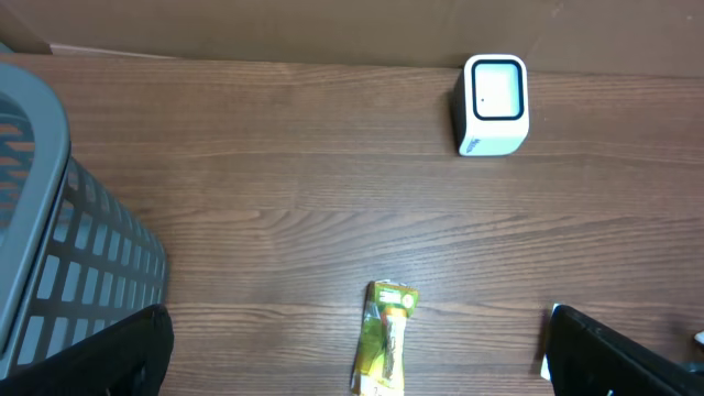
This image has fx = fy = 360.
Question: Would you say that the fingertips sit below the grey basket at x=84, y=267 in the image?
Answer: yes

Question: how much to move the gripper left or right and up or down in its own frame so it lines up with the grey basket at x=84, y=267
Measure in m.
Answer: 0.198 to the left, 0.087 down

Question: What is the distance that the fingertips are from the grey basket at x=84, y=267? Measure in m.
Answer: 0.257

